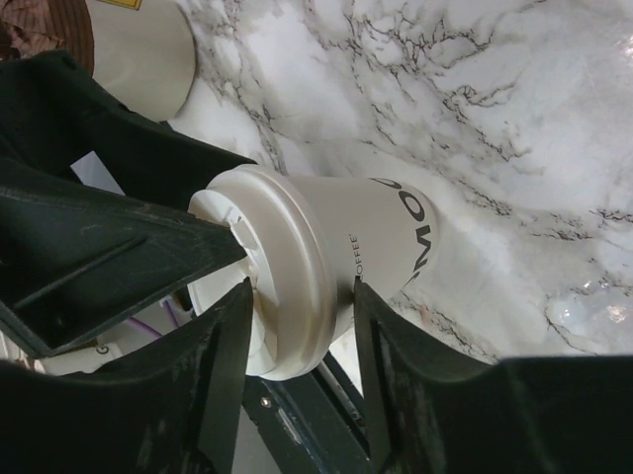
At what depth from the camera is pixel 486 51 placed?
0.613ft

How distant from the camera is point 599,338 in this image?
0.177 m

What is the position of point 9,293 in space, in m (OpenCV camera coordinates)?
(-0.105, 0.019, 0.131)

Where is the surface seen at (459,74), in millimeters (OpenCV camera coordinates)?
(72, -84, 198)

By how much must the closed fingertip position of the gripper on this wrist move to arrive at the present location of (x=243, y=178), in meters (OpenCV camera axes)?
(-0.024, -0.044, 0.004)

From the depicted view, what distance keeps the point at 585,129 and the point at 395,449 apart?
160mm

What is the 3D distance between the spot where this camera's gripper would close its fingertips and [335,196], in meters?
0.044

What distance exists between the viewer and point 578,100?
16.6 cm

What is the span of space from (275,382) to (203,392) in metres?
0.288

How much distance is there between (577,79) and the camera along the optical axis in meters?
0.165

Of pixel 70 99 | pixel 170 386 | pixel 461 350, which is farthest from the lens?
pixel 461 350

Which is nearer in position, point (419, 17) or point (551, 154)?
point (551, 154)

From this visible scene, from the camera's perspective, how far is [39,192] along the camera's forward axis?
0.124 m

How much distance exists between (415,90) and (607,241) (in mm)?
121

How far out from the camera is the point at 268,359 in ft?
0.484

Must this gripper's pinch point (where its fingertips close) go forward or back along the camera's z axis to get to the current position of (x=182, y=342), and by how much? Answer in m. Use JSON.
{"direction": "back", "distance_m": 0.060}

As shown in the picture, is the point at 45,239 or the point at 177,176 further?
the point at 177,176

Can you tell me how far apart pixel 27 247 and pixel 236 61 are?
0.235 metres

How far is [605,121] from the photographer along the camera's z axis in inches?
6.34

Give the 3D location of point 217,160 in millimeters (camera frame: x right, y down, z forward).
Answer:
(-55, -43, 210)

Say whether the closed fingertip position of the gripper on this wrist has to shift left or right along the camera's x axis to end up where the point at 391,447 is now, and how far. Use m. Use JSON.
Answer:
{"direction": "right", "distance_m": 0.022}

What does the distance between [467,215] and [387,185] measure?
4.6 cm

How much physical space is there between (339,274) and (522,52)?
13.4cm

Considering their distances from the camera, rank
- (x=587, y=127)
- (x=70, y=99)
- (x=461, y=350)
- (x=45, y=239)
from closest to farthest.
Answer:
(x=45, y=239)
(x=587, y=127)
(x=70, y=99)
(x=461, y=350)

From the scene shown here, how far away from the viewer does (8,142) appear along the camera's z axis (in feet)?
0.544

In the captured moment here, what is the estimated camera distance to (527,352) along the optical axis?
20.1 cm
